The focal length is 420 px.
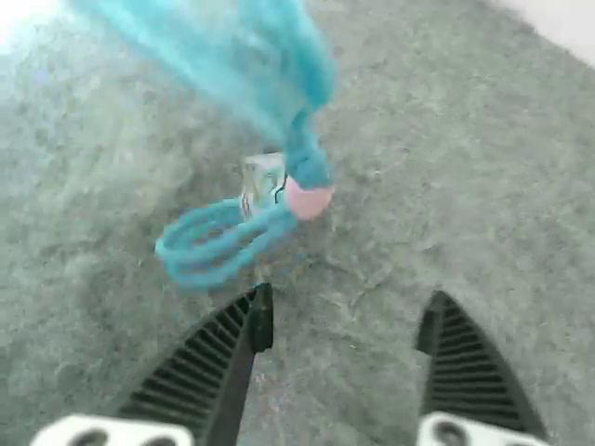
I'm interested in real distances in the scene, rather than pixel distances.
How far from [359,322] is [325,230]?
0.182 feet

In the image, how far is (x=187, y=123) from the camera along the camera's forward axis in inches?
10.40

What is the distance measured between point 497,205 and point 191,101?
208mm

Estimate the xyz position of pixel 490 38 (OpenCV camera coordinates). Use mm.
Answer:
(154, -154, 350)

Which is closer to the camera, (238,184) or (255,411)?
(255,411)

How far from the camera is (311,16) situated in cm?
32.8

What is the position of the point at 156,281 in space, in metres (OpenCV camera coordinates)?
(-0.077, 0.030, 0.219)

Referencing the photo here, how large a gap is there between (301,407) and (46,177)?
0.187m

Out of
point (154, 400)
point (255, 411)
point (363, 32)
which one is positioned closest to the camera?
point (154, 400)

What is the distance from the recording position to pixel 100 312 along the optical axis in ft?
0.685

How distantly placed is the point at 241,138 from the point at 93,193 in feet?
0.299

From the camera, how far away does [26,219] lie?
225mm

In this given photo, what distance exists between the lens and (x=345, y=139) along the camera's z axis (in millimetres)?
275

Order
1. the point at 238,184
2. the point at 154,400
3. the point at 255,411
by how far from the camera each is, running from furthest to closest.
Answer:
the point at 238,184
the point at 255,411
the point at 154,400

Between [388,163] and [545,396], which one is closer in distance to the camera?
[545,396]

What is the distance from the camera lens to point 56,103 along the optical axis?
259 millimetres

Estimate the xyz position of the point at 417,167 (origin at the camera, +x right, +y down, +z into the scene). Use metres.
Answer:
(0.073, -0.036, 0.273)

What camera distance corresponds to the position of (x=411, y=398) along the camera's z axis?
0.208 metres

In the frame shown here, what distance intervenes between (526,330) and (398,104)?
0.547 feet

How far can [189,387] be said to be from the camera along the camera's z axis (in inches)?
3.43

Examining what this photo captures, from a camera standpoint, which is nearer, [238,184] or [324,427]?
[324,427]

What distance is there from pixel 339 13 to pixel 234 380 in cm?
31.6

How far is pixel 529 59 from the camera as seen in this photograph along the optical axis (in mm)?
344
